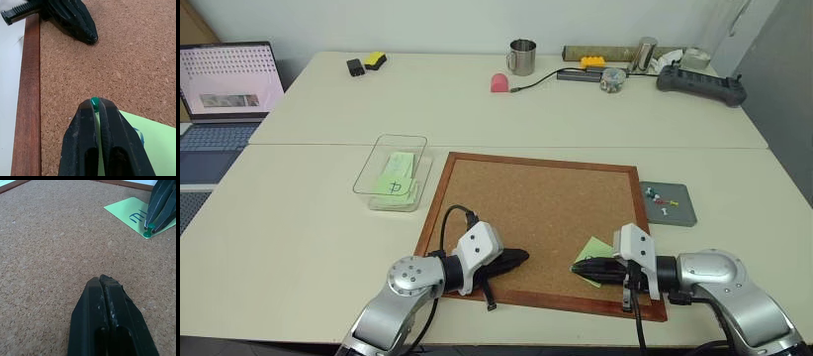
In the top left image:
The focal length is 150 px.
Looking through the camera, the small green pushpin near x=94, y=102 is about 100mm away.
From where the picture was taken, the green note near x=155, y=146 is about 95mm away.
In terms of distance to the camera, between the spot at pixel x=169, y=75 and the spot at pixel x=163, y=167 the larger belongs to the spot at pixel x=169, y=75.
Seen from the camera, the spot at pixel x=62, y=125 lies at a depth of 103mm.
When the spot at pixel x=31, y=134 and the spot at pixel x=43, y=66 are compared by camera distance, the farther is the spot at pixel x=43, y=66.
The spot at pixel x=53, y=116 has a depth from the camera of 107mm.
From the look of it, the spot at pixel x=86, y=102 is 92mm from the camera.
The real-world distance between the green note near x=155, y=146 and the small green pushpin near x=94, y=102 is approximately 49mm.
